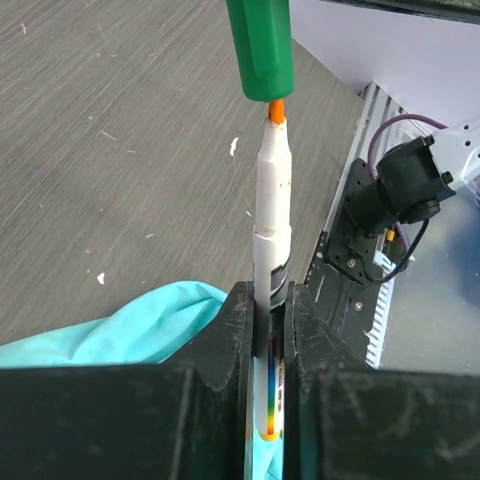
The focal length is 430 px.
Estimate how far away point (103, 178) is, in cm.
41.8
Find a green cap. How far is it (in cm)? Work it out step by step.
Position in the image: (260, 45)
Edges: (236, 52), (292, 47)
Apparent span = sqrt((292 - 236)^2 + (52 - 47)^2) = 56 px
Physical span ≈ 1.1 cm
Depth = focal length * physical span / apparent span = 430 * 1.1 / 56 = 8.4 cm
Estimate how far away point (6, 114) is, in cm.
39.0
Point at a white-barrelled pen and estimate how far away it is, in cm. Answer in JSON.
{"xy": [273, 190], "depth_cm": 10.2}
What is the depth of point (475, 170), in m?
0.459
